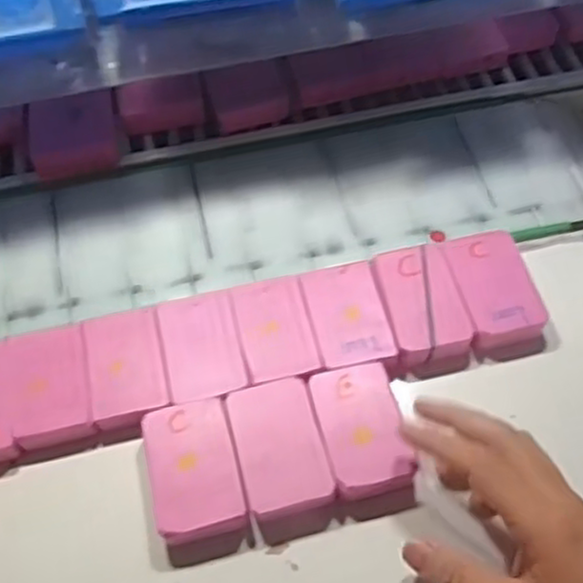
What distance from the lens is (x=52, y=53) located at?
42.6 centimetres

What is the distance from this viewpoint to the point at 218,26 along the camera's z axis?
1.436 ft

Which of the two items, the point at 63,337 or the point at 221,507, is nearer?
the point at 221,507

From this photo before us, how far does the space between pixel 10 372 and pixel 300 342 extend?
6.52 inches

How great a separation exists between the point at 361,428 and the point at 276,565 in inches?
3.29

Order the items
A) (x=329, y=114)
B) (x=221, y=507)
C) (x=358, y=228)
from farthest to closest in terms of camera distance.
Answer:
(x=329, y=114) > (x=358, y=228) > (x=221, y=507)

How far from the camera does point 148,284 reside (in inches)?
18.00

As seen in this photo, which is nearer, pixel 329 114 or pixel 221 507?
pixel 221 507

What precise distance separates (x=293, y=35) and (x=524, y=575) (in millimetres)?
322

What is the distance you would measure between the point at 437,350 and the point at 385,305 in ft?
0.133

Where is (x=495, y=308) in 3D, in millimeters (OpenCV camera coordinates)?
(121, 11, 424)

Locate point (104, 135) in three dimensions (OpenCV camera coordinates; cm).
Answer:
(-13.1, -10.9, 52.4)

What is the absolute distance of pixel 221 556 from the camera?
372 mm

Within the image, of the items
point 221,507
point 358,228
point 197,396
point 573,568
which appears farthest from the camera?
point 358,228

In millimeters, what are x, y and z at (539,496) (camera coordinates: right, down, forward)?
(115, 95, 324)

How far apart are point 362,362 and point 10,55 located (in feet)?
0.865

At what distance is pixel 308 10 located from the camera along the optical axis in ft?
1.450

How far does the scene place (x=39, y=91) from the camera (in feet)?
1.379

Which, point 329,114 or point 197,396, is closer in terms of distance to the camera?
point 197,396

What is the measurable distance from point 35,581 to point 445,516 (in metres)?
0.217

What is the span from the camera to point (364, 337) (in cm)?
41.8

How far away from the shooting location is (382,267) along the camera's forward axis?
1.454 ft

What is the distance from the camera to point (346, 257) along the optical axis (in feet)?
1.514
